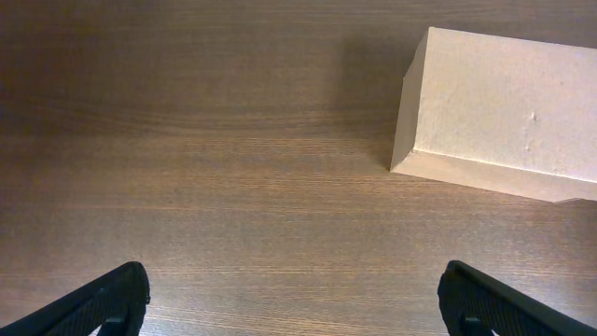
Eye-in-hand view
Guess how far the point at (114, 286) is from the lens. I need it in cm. 8 centimetres
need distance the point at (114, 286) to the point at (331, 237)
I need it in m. 0.30 metres
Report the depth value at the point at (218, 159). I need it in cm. 39 centimetres
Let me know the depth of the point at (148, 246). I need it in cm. 37 centimetres
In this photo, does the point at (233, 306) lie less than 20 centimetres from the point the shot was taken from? No
